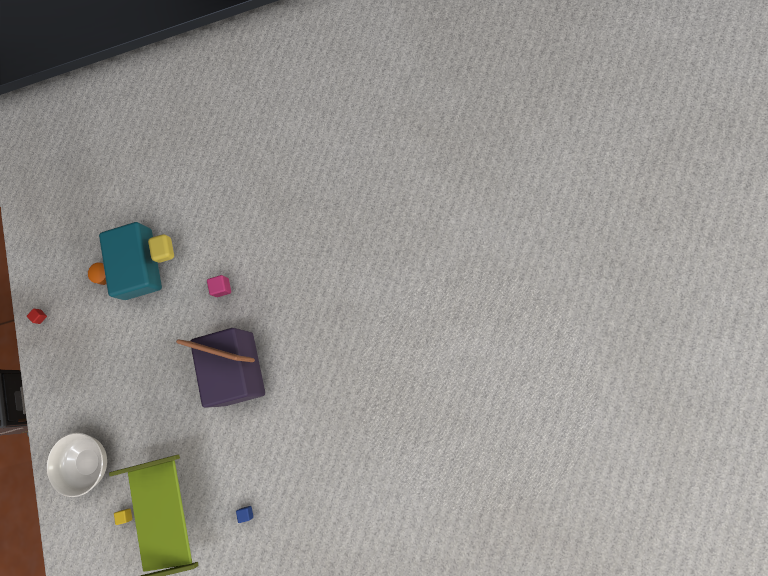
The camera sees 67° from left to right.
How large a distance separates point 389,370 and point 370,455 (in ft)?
0.530

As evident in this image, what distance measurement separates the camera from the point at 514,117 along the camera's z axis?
1.158 meters

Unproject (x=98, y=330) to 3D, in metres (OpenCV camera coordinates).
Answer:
(-0.596, 0.089, 1.217)

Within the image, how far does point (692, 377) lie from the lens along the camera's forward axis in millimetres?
1029

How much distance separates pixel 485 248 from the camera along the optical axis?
1.123m

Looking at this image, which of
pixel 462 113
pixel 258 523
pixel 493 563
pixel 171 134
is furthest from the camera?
pixel 171 134

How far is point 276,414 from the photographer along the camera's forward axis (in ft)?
3.708

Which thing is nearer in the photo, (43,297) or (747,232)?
(747,232)

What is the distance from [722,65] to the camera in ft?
3.654

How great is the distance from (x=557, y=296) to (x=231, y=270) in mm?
648

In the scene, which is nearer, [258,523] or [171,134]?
[258,523]

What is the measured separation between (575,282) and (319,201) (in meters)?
0.527

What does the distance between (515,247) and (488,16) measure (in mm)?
493

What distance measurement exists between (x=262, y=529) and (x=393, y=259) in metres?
0.570

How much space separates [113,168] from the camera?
1276 mm

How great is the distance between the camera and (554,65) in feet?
3.819

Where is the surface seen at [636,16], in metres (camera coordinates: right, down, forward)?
(0.501, -0.539, 1.156)

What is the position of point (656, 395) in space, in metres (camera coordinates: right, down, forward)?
(0.483, 0.191, 1.033)

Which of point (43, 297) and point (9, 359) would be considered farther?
point (9, 359)

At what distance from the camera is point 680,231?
3.524ft

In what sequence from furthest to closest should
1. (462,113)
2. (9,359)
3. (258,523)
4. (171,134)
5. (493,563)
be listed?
(9,359)
(171,134)
(462,113)
(258,523)
(493,563)

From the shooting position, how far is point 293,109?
1.235 m

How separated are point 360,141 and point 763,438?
91.7cm
